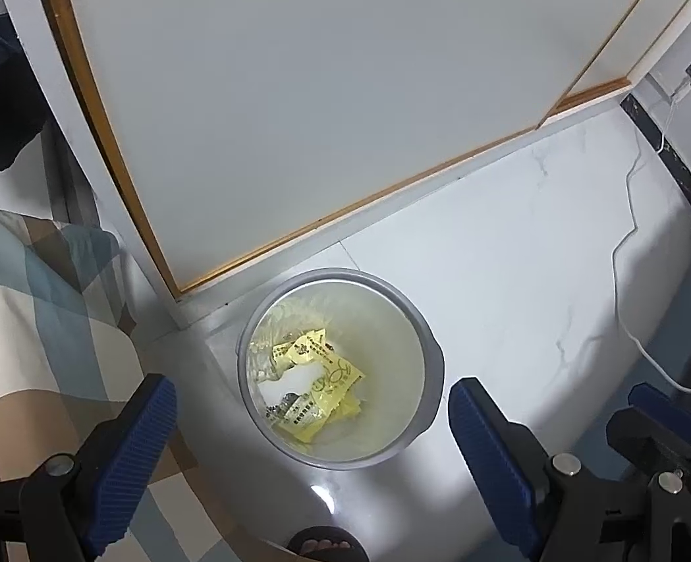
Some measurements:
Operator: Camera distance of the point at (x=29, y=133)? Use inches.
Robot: 12.1 inches
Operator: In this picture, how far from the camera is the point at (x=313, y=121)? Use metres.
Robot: 0.325 metres
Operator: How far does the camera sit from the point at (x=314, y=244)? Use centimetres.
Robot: 59.9 centimetres
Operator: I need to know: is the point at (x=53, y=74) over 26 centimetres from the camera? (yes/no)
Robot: No
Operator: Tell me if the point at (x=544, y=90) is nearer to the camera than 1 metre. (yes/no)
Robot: Yes
